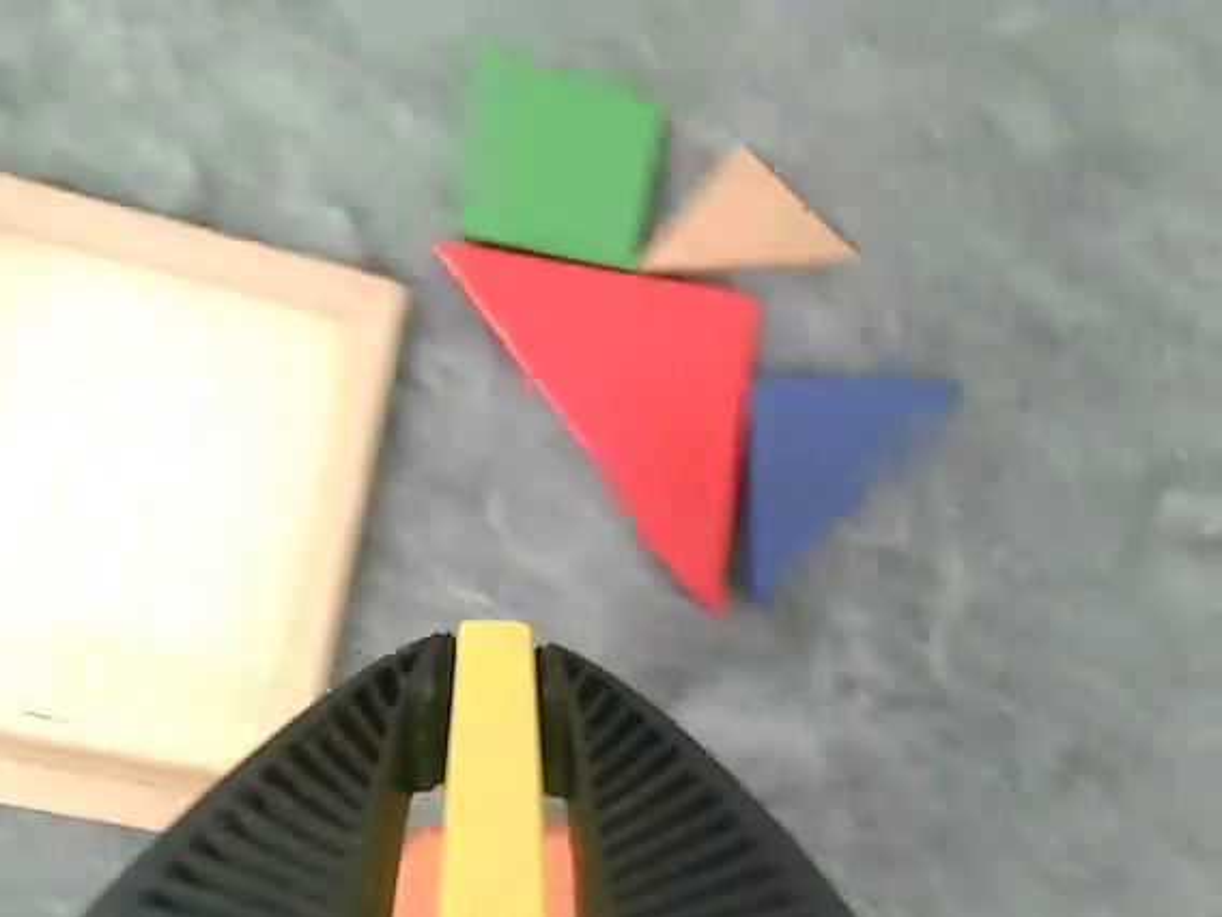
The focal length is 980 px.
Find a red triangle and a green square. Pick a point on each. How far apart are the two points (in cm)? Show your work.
Red triangle: pixel (644, 388), depth ≈ 20.6 cm
Green square: pixel (562, 160), depth ≈ 20.1 cm
Gap in the image plane ≈ 4.9 cm
Depth gap = 20.6 - 20.1 = 0.5 cm
Straight-line distance = √(gap in the image plane² + depth gap²) = √(4.9² + 0.5²) = 4.9 cm
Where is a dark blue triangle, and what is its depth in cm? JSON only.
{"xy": [827, 442], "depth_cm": 21.1}
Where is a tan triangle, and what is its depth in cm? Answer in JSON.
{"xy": [741, 218], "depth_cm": 20.7}
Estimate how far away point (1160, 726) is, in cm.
23.0
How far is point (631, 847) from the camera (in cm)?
9.1
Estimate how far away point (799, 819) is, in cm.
22.5
